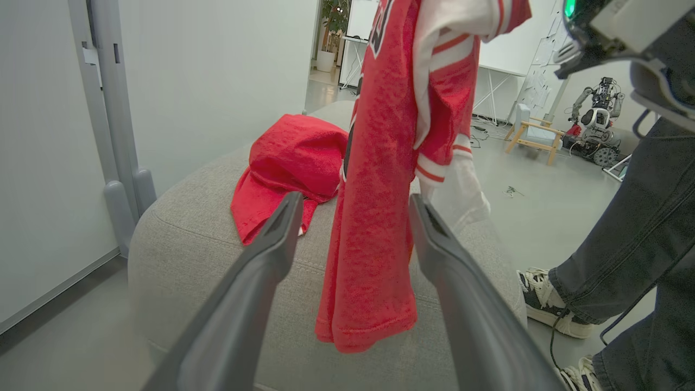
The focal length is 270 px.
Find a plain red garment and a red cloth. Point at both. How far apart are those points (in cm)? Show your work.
Plain red garment: pixel (414, 105), depth ≈ 14.5 cm
Red cloth: pixel (297, 151), depth ≈ 33.0 cm
Difference in the image plane ≈ 9.8 cm
Depth difference = 33.0 - 14.5 = 18.5 cm
Distance = sqrt(difference in the image plane^2 + depth difference^2) = sqrt(9.8^2 + 18.5^2) = 20.9 cm
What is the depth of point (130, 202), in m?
0.571
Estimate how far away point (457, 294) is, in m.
0.069
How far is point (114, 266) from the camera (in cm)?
61.0
